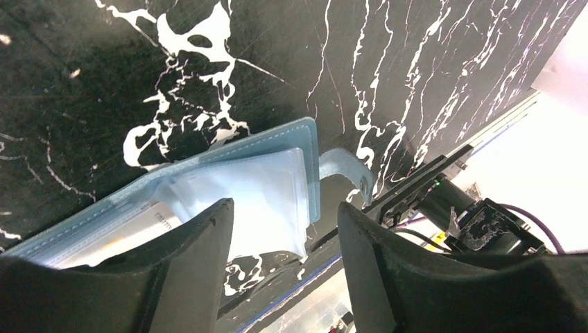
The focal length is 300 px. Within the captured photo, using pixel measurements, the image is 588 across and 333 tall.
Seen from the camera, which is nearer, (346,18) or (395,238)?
(395,238)

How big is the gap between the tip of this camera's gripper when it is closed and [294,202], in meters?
0.033

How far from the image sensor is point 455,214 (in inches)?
15.45

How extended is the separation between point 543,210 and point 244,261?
2.198 feet

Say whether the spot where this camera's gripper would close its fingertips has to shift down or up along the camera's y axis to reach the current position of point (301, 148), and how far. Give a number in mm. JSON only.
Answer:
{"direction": "up", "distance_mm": 29}

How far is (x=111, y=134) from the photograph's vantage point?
11.5 centimetres

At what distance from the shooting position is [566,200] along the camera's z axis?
566 mm

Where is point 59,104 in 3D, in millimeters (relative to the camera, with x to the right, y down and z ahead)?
(-76, -21, 98)

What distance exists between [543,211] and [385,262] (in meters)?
0.736

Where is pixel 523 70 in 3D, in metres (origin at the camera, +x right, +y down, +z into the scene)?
(0.311, -0.131, 0.391)

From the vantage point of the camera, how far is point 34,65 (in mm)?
88

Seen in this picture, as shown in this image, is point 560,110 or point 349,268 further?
point 560,110

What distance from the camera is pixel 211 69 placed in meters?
0.123

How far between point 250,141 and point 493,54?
282 mm

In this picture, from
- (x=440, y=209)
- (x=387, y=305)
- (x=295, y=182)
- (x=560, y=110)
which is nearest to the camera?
(x=387, y=305)

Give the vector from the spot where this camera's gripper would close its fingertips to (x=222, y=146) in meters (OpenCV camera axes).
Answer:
(-0.031, -0.029, 0.001)

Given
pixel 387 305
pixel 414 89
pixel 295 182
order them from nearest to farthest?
pixel 387 305
pixel 295 182
pixel 414 89

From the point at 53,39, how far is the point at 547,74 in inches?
25.63

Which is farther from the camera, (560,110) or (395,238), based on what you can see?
(560,110)

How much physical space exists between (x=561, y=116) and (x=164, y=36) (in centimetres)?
65.0

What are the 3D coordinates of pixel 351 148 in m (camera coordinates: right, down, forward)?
(0.050, -0.016, 0.238)

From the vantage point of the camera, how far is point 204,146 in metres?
0.146

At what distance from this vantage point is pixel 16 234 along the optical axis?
0.116 meters

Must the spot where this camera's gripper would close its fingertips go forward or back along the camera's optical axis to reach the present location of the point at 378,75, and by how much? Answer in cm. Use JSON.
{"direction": "forward", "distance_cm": 4.8}

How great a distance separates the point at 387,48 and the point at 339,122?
0.054 metres

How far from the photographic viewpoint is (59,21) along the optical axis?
0.085 meters

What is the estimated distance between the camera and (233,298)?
0.282 m
